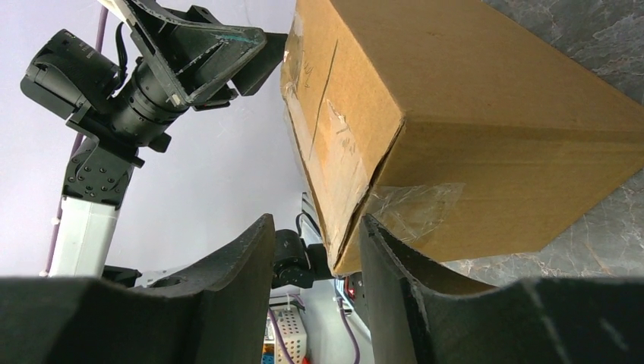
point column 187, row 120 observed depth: 73.7 centimetres
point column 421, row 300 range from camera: 5.1 centimetres
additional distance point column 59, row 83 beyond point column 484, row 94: 14.8 centimetres
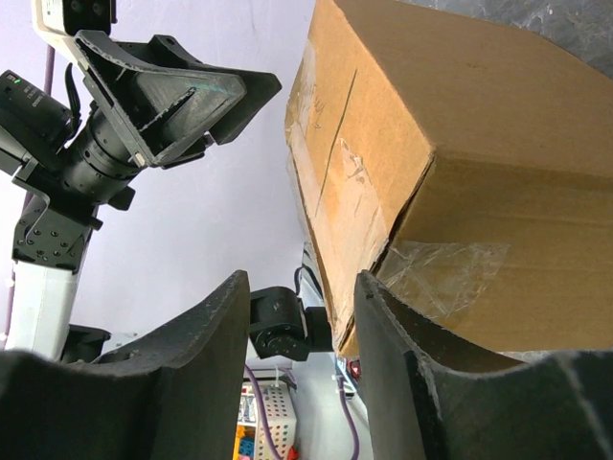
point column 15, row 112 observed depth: 31.0 centimetres
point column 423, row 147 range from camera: 12.8 centimetres
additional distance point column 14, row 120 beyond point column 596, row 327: 10.2 centimetres
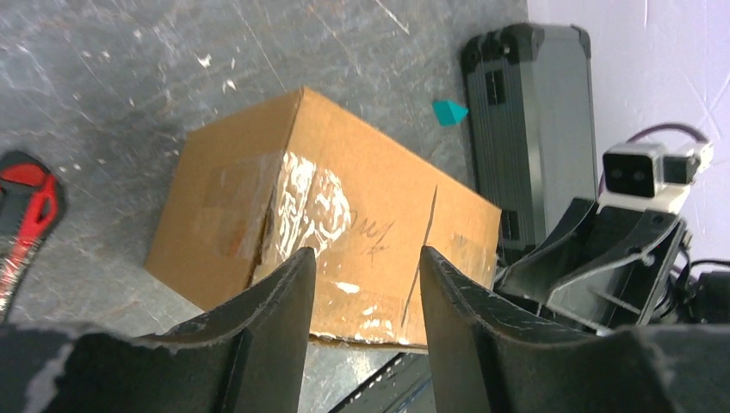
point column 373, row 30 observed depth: 40.8 centimetres
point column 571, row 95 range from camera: 52.9 centimetres
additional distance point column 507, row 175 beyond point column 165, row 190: 23.4 centimetres
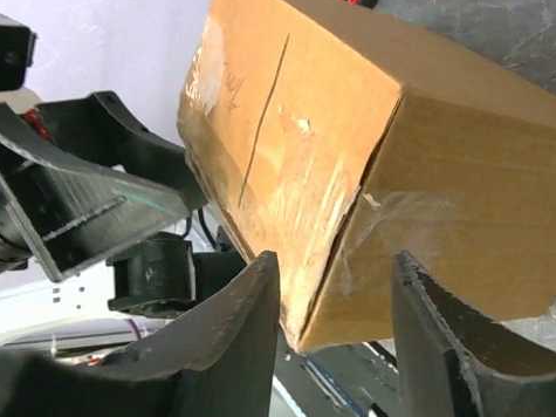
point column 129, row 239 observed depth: 28.1 centimetres
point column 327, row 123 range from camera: 18.3 centimetres
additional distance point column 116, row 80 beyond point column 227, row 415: 70.6 centimetres
